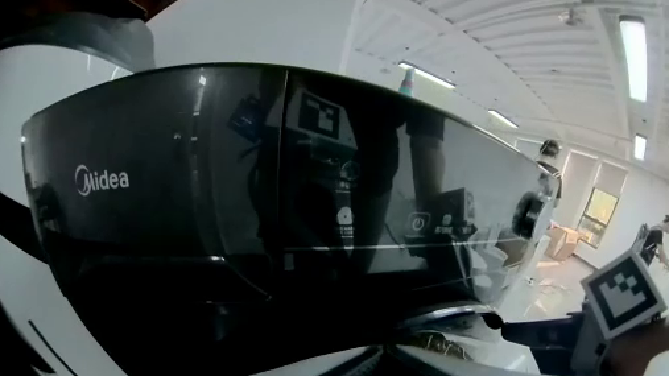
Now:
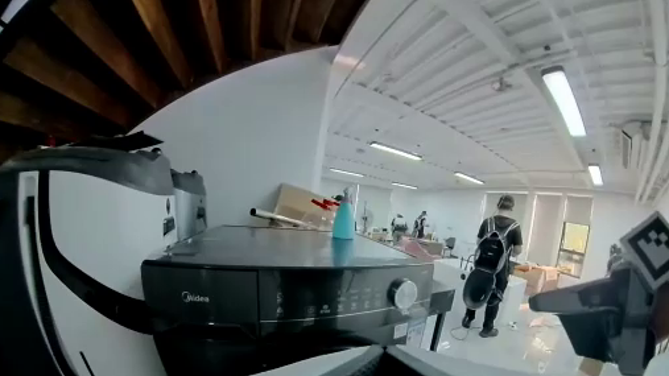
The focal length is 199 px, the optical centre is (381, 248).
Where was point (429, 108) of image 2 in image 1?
[474, 29]
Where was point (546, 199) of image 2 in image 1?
[580, 160]
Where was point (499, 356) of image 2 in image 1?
[515, 309]
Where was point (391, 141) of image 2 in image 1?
[422, 63]
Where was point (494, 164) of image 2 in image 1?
[533, 108]
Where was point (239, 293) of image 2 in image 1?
[212, 153]
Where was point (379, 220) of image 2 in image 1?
hidden
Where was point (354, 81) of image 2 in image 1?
out of view
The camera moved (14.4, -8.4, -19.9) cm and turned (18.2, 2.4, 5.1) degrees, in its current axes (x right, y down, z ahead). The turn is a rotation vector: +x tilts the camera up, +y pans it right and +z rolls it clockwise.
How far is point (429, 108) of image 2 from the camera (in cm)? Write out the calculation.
Same point in image 1: (474, 29)
Lens distortion: too large to triangulate
Depth: about 261.7 cm
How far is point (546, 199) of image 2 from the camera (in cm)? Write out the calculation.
Same point in image 1: (580, 160)
Lens distortion: too large to triangulate
Depth: about 454.9 cm
